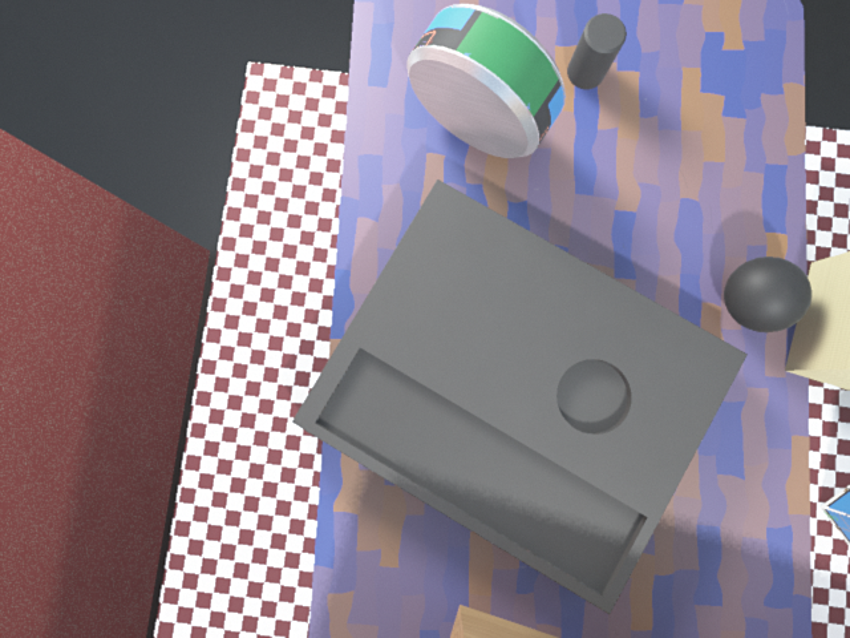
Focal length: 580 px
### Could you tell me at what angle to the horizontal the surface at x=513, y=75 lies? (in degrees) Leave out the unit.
23

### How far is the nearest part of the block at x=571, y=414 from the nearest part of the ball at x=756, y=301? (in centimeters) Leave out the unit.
1.6

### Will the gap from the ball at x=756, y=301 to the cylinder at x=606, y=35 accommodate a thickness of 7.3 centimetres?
Yes

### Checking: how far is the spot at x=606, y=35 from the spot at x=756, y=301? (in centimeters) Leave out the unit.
16.7

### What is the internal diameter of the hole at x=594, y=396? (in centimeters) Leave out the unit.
4.1

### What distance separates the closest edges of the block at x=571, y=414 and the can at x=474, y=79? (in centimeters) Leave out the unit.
3.4

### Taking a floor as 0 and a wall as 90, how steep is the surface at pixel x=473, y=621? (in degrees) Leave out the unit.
90

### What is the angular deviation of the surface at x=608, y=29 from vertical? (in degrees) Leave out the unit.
90

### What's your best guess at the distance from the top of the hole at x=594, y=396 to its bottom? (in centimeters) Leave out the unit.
0.7

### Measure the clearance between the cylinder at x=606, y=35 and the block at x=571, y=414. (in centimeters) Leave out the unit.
10.3

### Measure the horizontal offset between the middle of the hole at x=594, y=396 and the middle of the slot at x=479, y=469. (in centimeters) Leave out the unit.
7.4

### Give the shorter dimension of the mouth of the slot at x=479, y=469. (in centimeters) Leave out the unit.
4.8

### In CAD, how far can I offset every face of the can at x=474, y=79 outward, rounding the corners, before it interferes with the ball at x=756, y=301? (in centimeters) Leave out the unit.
13.2

